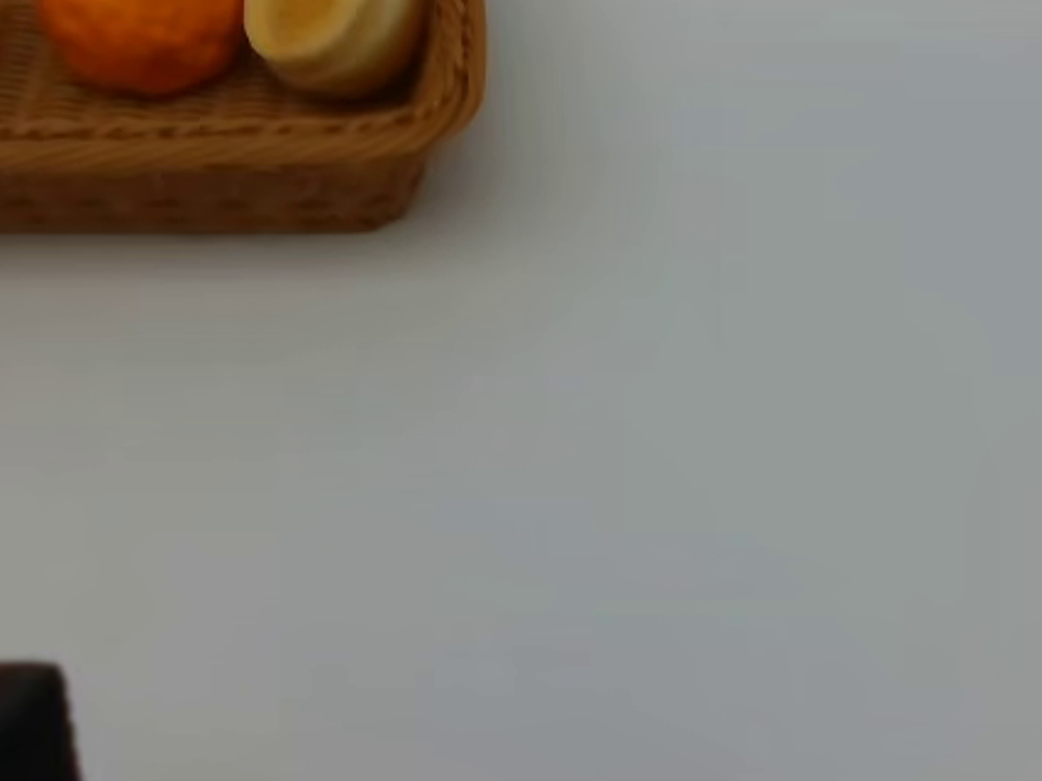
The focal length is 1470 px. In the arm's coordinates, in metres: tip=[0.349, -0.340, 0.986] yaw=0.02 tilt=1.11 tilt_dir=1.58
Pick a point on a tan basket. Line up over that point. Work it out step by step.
Tan basket: pixel (128, 167)
Going straight down, the gripper lands: below the picture
Offset right in the picture ≈ -0.148 m
Offset up in the picture ≈ 0.307 m
Picture right, in the arm's axes = (cos(yaw), sin(yaw)) = (cos(0.02), sin(0.02)) = (1.000, 0.020)
Picture up, in the arm's axes = (-sin(yaw), cos(yaw)) = (-0.020, 1.000)
Move = offset right * picture right + offset up * picture up = -0.148 * (1.000, 0.020) + 0.307 * (-0.020, 1.000) = (-0.154, 0.304) m
New position = tip + move = (0.349, -0.340) + (-0.154, 0.304) = (0.195, -0.036) m
Length of the move = sqrt((-0.154)^2 + 0.304^2) = 0.341 m
Lined up before the move (within 0.02 m)? 0.341 >= 0.02, so no
